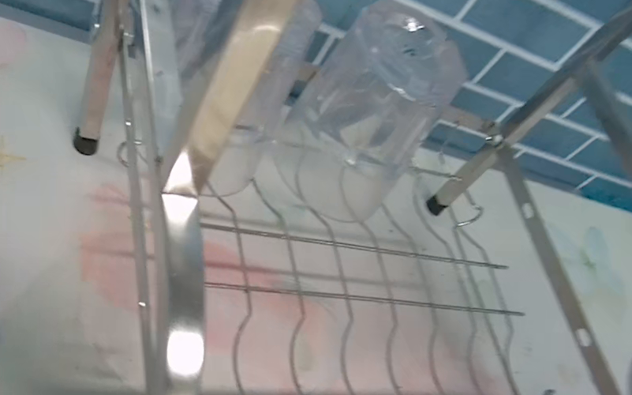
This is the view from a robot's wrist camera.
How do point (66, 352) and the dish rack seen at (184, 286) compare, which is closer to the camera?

the dish rack seen at (184, 286)

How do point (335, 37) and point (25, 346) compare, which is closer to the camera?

point (25, 346)

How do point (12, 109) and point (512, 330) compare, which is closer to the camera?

point (12, 109)

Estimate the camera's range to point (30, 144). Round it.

33cm

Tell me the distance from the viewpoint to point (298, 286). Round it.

38cm

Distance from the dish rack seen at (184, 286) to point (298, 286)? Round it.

23cm

